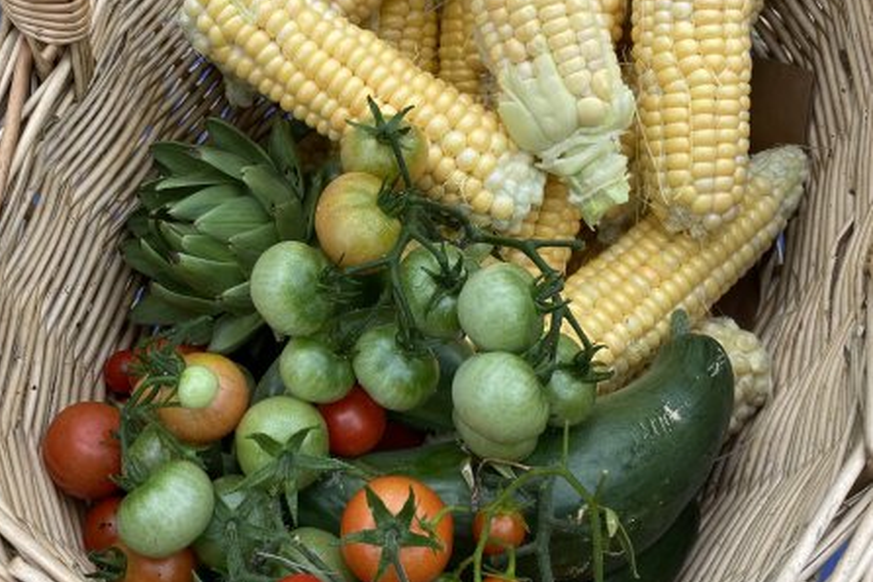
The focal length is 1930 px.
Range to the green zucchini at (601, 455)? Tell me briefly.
About 68.1 centimetres from the camera.
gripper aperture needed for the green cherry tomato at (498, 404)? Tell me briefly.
Something like 3.7 centimetres.
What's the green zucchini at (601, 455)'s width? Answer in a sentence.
I'd say 5.1 centimetres.
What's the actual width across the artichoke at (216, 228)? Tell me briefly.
9.0 centimetres, roughly.
